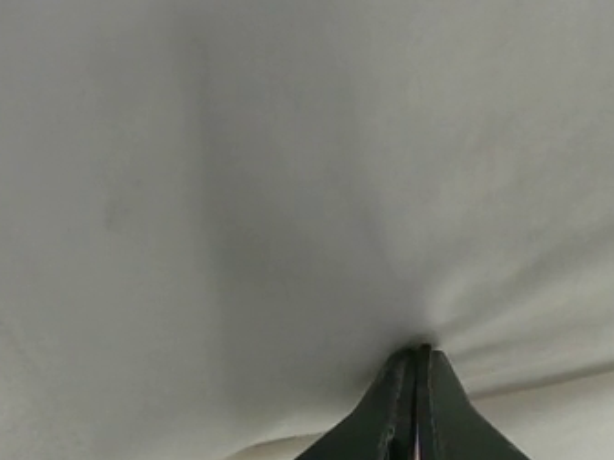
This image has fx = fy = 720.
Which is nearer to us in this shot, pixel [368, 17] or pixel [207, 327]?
pixel [368, 17]
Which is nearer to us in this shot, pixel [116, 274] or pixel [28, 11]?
pixel [28, 11]
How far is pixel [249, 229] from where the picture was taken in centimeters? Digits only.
12.8
